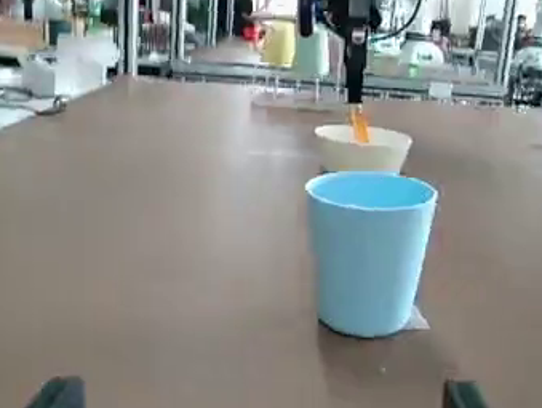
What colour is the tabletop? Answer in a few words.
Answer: Brown
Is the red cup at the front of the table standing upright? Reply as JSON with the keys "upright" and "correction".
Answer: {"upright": true, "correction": "The cup at the front is light blue, not red."}
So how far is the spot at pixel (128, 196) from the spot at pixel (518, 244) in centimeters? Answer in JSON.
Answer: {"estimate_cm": 36.6}
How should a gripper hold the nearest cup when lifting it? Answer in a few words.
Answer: Gently by its sides, kept upright
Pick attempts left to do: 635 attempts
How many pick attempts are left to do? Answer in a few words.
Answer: 635 attempts
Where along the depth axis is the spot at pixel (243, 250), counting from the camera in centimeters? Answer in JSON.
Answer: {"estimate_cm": 49.2}
